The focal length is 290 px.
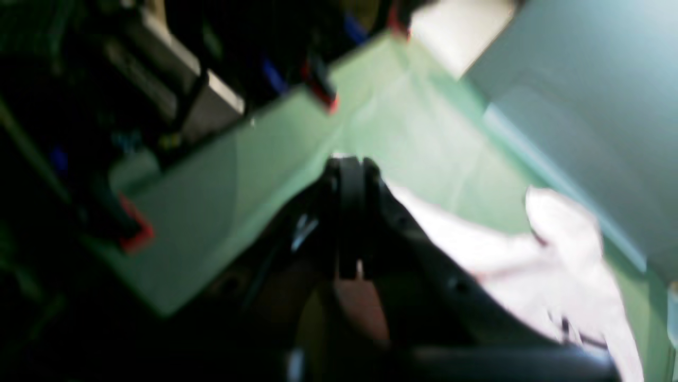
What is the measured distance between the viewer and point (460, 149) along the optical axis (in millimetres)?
575

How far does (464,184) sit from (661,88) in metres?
0.428

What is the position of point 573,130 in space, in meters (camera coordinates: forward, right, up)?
(0.662, 0.530, 0.148)

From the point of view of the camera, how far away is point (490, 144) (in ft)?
2.072

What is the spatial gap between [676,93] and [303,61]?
69.6 cm

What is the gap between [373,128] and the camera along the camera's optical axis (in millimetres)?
505

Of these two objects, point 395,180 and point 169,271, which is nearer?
point 169,271

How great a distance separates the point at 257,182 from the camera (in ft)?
1.225

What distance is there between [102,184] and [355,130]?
0.343 metres

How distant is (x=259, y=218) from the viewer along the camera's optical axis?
0.351 metres

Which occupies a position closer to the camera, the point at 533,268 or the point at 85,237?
the point at 85,237

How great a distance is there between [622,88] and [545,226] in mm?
323

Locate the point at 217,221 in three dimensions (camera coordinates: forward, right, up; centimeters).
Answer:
(33.1, -14.7, -3.2)

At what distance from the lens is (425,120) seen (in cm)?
57.7

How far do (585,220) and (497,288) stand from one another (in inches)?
14.84

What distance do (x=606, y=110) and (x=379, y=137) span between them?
51.7 centimetres

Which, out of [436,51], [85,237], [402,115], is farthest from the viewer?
[436,51]

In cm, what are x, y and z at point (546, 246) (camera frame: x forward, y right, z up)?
(53.2, 37.5, -9.8)

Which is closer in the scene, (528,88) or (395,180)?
(395,180)

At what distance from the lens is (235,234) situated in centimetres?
33.2

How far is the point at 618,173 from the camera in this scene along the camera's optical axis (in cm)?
65.2

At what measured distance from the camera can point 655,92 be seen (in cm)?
54.4

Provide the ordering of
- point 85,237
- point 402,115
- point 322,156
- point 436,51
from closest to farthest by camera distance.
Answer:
point 85,237 < point 322,156 < point 402,115 < point 436,51
